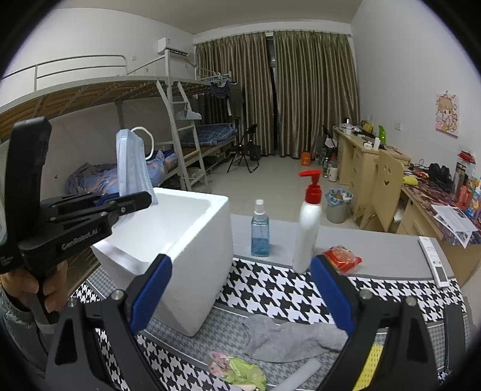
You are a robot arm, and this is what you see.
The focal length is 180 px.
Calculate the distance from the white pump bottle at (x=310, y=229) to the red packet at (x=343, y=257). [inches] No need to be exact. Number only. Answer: 5
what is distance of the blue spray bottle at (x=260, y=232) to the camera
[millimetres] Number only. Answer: 361
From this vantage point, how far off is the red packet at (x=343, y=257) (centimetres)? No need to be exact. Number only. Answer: 33
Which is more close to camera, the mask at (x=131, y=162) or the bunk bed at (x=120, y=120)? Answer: mask
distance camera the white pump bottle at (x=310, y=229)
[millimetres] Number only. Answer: 283
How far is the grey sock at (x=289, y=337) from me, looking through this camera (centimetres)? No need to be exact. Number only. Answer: 21
